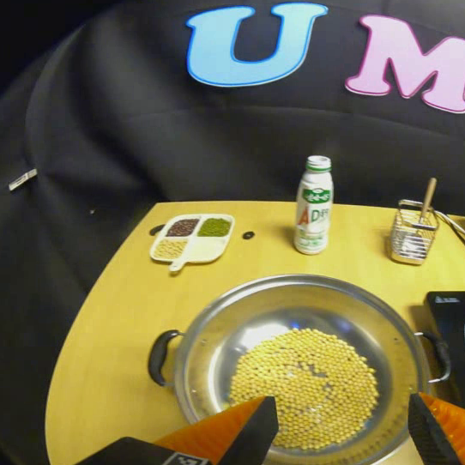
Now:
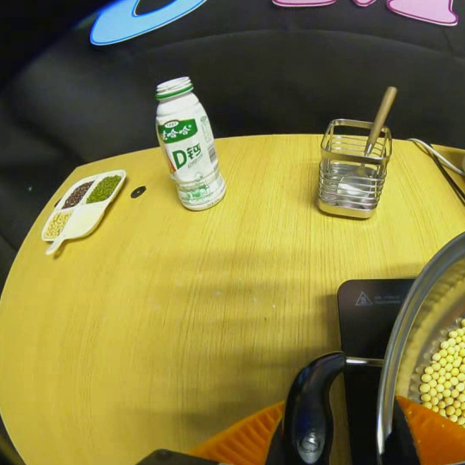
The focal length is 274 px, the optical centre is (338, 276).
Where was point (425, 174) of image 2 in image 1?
[447, 235]
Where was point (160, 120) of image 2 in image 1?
[308, 185]
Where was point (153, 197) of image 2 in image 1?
[264, 241]
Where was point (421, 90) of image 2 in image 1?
[441, 169]
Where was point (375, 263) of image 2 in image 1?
[432, 288]
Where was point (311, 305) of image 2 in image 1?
[404, 310]
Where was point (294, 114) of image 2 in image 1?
[353, 190]
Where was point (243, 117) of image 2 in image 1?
hidden
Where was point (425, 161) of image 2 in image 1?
[446, 228]
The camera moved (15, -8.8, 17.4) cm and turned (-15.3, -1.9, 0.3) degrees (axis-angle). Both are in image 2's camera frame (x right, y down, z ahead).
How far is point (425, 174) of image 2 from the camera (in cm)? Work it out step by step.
Match in image 1: (447, 235)
Lens distortion: too large to triangulate
Depth ~ 40.2 cm
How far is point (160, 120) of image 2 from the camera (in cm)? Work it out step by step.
Match in image 1: (308, 185)
Lens distortion: too large to triangulate
Depth ~ 19.7 cm
